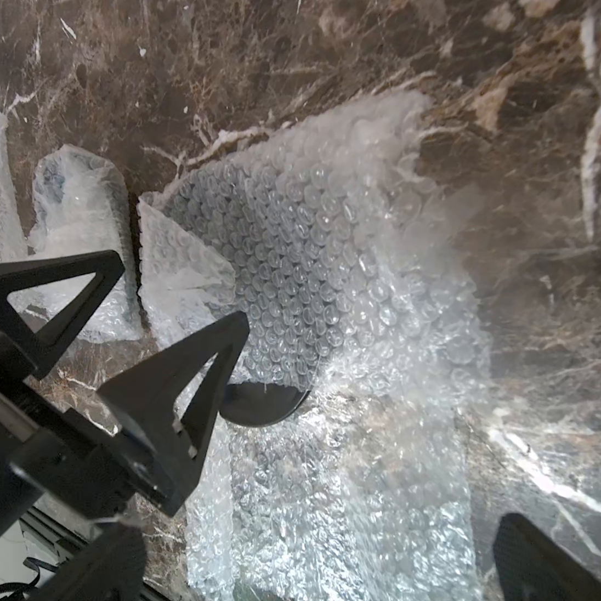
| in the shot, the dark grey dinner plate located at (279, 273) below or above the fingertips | above |
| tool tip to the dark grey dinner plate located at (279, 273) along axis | 5.4 in |
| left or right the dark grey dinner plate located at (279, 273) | left |
